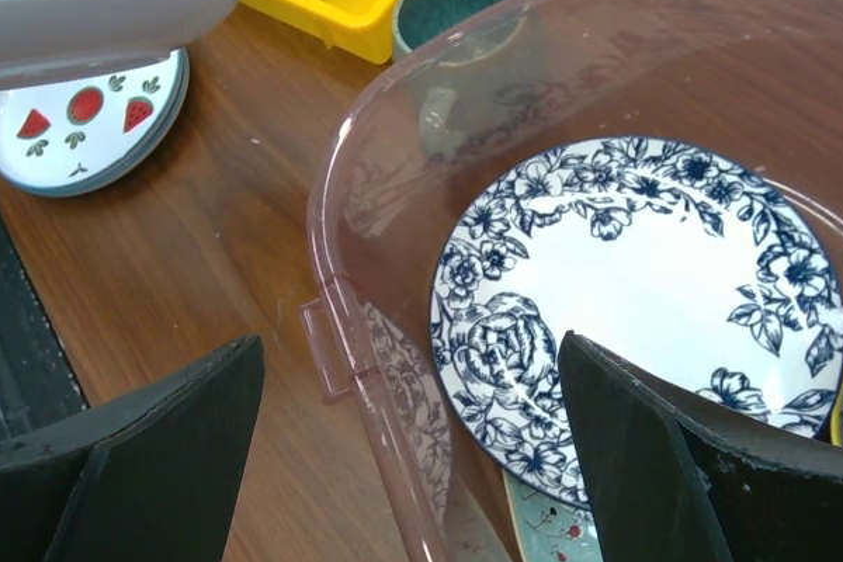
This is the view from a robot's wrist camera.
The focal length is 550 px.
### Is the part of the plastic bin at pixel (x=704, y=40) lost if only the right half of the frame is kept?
No.

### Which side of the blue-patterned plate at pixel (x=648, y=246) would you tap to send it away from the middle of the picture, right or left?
Left.

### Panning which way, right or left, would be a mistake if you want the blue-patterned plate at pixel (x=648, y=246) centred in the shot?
Left.

